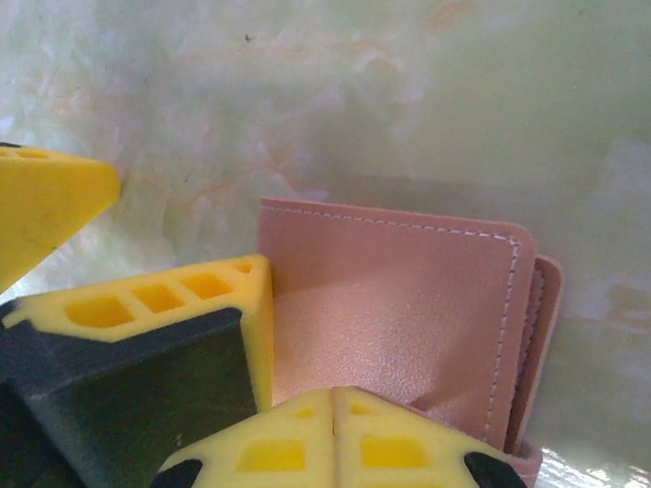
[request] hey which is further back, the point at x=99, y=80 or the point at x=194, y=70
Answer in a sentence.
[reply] Checking the point at x=99, y=80 against the point at x=194, y=70, the farther from the camera turns out to be the point at x=99, y=80.
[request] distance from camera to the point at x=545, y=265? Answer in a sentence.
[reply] The camera depth at the point at x=545, y=265 is 9.1 centimetres.
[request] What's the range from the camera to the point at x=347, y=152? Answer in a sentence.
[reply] In this image, the depth of the point at x=347, y=152 is roughly 11.8 centimetres.
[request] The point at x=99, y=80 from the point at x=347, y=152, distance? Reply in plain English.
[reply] Straight-line distance, the point at x=99, y=80 to the point at x=347, y=152: 12.7 centimetres.
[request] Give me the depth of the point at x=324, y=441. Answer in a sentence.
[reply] In this image, the depth of the point at x=324, y=441 is roughly 6.8 centimetres.
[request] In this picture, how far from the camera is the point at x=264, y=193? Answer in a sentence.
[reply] The distance from the camera to the point at x=264, y=193 is 13.5 centimetres.
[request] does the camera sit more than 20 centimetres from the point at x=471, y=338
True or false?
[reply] false
